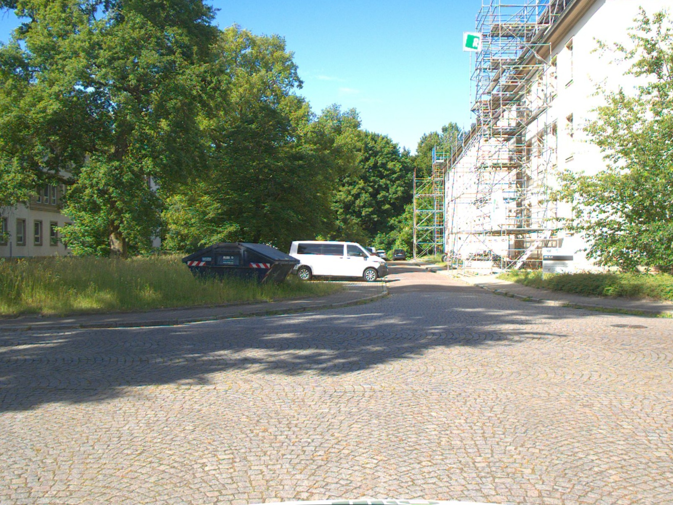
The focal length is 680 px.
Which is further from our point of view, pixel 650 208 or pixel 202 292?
pixel 650 208

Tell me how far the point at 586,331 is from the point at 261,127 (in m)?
41.3

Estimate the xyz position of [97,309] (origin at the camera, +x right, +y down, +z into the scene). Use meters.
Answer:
(-6.00, 1.36, 17.17)

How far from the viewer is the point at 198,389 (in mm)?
7465

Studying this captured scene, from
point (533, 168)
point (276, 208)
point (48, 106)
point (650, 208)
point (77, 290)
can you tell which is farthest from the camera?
point (276, 208)

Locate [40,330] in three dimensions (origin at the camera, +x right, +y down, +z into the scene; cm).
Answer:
(-639, 159, 1478)

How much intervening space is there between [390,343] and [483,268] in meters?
28.6

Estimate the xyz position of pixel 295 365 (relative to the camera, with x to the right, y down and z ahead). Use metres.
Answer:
(-0.54, 1.43, 9.02)

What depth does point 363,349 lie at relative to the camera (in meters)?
10.3

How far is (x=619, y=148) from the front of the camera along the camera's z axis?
1090 inches

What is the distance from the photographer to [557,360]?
924 centimetres

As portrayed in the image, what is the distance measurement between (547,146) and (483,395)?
32912 mm

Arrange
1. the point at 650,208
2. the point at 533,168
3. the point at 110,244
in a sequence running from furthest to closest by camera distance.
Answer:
the point at 110,244, the point at 533,168, the point at 650,208

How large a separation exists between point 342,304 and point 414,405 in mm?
13769

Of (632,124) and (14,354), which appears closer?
(14,354)

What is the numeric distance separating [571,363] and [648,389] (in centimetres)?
173

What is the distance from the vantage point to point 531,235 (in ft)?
135

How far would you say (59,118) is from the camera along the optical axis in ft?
122

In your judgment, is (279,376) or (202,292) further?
(202,292)

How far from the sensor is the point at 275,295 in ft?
68.4

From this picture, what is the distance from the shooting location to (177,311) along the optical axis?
59.0ft

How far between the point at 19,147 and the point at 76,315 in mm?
22947

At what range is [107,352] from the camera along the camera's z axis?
33.3 feet
